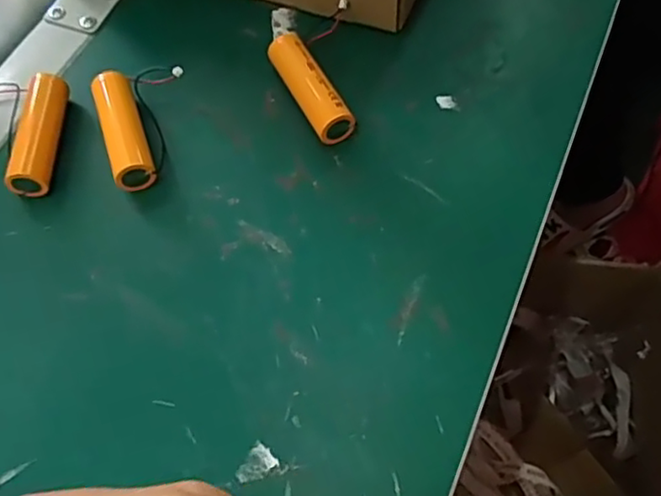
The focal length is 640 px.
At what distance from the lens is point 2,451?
0.295 meters

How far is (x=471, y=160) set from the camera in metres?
0.353

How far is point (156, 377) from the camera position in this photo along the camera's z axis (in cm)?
30.2

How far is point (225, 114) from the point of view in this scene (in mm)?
374

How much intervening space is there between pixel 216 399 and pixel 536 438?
24.42 inches

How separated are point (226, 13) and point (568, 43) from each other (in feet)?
0.705

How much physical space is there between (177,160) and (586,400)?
70.5 centimetres

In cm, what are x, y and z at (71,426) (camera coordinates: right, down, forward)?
(-11.9, 8.2, 29.5)

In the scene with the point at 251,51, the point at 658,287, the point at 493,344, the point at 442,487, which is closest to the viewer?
the point at 442,487

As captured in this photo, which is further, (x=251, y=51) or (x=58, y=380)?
(x=251, y=51)

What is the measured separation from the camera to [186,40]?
40.7cm

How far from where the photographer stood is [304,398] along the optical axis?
0.962 feet

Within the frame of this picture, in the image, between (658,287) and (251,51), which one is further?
(658,287)

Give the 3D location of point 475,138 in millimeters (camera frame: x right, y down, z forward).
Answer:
(81, -61, 359)

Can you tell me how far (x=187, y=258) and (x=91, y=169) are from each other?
87 millimetres

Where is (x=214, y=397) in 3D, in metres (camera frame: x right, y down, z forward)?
(-0.053, 0.069, 0.296)

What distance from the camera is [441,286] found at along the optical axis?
1.037 feet

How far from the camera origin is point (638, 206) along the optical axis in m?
1.035

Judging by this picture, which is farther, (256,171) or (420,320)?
(256,171)

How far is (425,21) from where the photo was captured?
1.339 ft

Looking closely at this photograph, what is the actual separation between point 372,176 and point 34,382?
19.9 cm

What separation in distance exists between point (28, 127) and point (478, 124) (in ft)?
0.819

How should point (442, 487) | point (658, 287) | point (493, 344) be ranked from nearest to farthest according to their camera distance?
point (442, 487) → point (493, 344) → point (658, 287)
